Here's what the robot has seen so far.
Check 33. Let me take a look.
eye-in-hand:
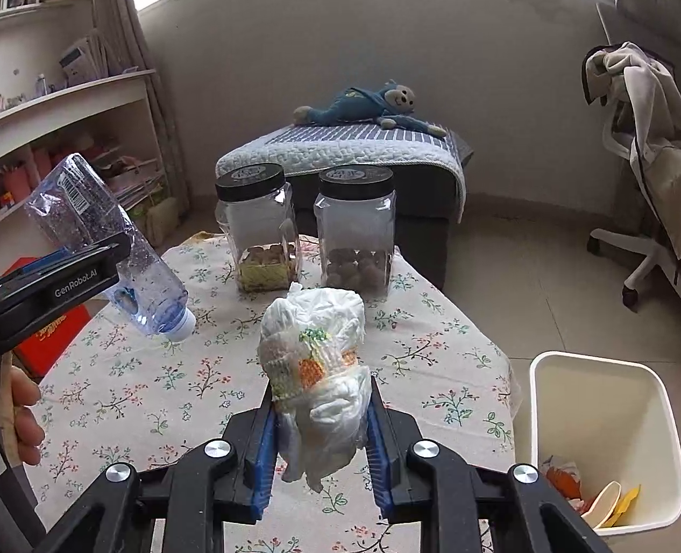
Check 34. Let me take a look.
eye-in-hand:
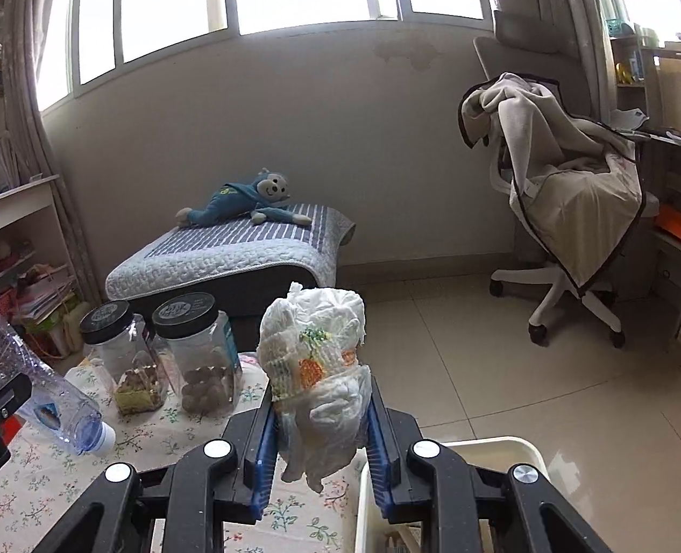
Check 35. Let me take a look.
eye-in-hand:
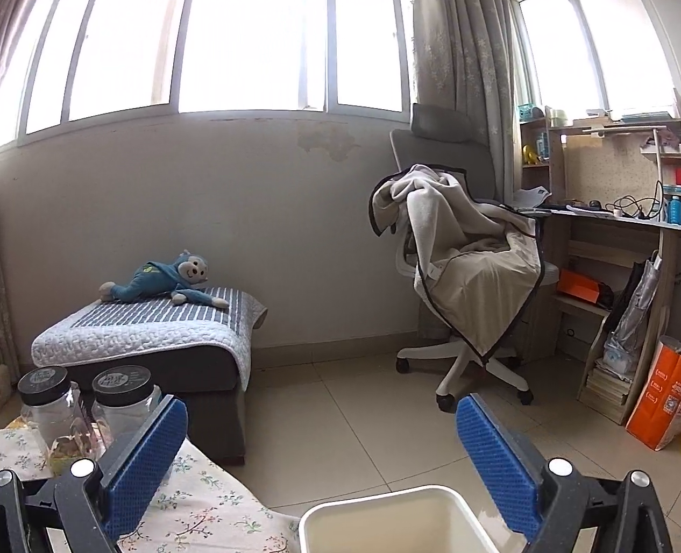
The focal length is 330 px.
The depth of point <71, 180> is 949 millimeters.
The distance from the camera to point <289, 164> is 1239 millimeters.
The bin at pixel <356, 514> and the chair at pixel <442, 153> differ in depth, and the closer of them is the bin.
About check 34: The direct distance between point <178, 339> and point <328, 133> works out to 972 millimeters.
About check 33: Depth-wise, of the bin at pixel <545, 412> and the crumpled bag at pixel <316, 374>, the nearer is the crumpled bag.
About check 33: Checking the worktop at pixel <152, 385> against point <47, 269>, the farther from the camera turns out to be the worktop at pixel <152, 385>.
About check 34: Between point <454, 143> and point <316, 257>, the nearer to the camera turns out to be point <316, 257>.
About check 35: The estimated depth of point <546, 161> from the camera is 1401 millimeters.
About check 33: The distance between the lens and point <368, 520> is 208 millimeters.
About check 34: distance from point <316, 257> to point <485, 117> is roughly 726 millimeters
